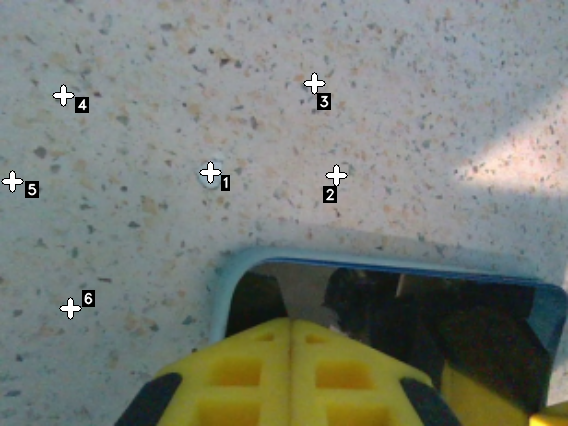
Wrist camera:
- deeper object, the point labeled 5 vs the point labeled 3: The point labeled 3
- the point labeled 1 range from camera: 9.6 centimetres
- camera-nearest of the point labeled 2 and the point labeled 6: The point labeled 6
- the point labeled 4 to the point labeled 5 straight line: 2.3 centimetres
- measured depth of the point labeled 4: 8.1 centimetres
